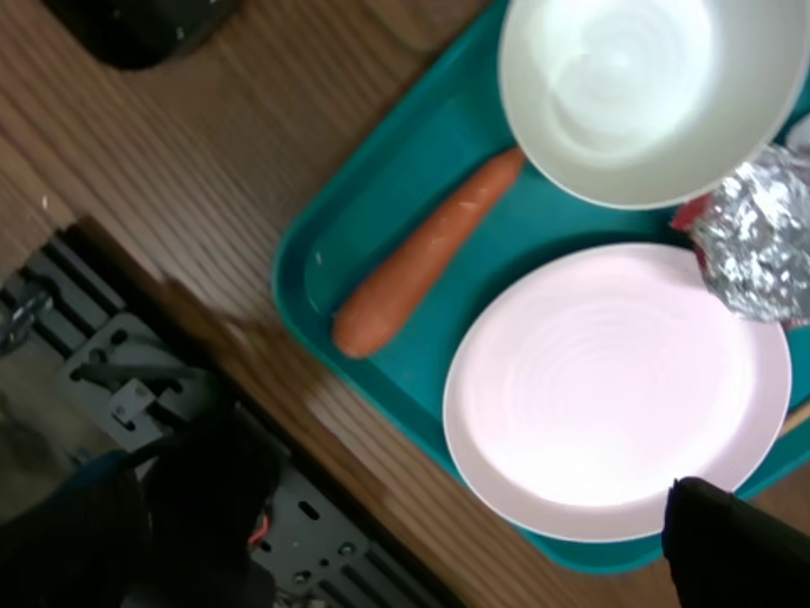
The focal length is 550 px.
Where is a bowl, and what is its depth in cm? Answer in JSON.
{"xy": [650, 85], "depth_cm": 25.6}
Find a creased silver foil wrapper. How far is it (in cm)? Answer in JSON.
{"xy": [797, 227], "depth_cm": 23.4}
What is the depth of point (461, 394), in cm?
31.1
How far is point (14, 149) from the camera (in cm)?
28.3
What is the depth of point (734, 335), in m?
0.296
